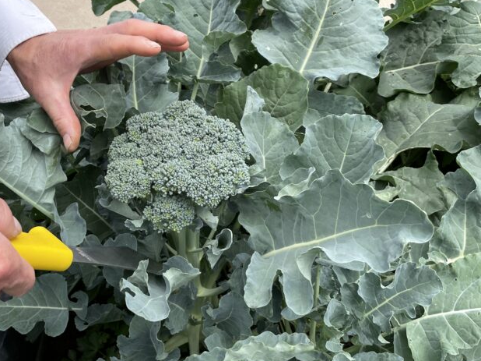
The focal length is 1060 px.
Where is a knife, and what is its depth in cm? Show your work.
Pixel: (64, 256)
Endpoints: (12, 245), (160, 264)
Apparent size = √((160 - 12)² + (264 - 245)²) = 149 px
True size ≈ 14.2 cm
Distance = focal length × true size / apparent size = 1060 × 14.2 / 149 = 101.0 cm
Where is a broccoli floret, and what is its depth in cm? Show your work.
Pixel: (177, 163)
Endpoints: (106, 177), (247, 150)
Apparent size = √((247 - 106)² + (177 - 150)²) = 144 px
True size ≈ 14.1 cm
Distance = focal length × true size / apparent size = 1060 × 14.1 / 144 = 103.8 cm
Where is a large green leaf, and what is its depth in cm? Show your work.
Pixel: (323, 232)
Endpoints: (253, 255), (420, 211)
Apparent size = √((420 - 253)² + (255 - 211)²) = 173 px
True size ≈ 16.5 cm
Distance = focal length × true size / apparent size = 1060 × 16.5 / 173 = 101.1 cm
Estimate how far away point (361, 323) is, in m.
1.045
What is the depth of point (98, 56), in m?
1.072
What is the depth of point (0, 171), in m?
1.053
